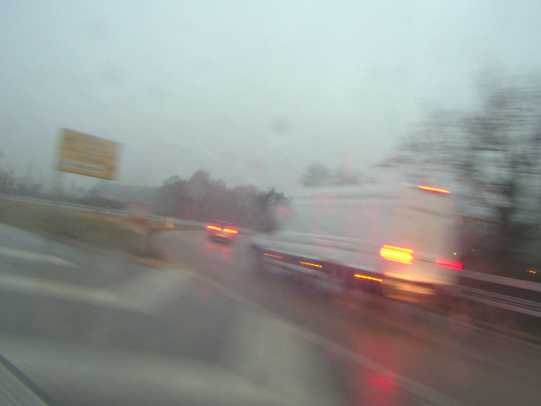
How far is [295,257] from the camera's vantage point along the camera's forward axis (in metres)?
9.32

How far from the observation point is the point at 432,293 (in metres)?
6.28

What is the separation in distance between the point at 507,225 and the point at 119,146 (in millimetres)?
18711

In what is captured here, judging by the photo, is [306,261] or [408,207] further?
[306,261]

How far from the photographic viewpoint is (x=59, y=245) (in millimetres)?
9370

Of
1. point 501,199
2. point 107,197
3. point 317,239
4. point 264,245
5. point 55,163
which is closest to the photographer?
point 317,239

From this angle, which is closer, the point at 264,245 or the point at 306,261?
the point at 306,261

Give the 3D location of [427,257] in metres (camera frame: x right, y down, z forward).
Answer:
(3.05, 1.03, 6.29)

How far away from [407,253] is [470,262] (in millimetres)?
7888

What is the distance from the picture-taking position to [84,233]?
429 inches

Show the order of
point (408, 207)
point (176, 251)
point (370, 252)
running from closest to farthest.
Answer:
point (408, 207)
point (370, 252)
point (176, 251)

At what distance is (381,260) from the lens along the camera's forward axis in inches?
263

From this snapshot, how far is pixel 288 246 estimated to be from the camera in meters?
9.57

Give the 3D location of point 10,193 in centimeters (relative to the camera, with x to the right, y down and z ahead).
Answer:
(-1157, -40, 1563)

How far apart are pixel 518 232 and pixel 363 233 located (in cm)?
1213

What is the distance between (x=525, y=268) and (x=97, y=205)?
13.3 metres

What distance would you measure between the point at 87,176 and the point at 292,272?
11212mm

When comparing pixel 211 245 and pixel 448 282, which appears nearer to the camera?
pixel 448 282

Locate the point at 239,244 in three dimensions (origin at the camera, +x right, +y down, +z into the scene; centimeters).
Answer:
(-205, 271, 2272)

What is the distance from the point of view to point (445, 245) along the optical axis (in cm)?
661

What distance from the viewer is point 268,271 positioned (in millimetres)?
10016

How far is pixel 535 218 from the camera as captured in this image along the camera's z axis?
15.2 m

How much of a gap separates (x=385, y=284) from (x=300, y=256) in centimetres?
295
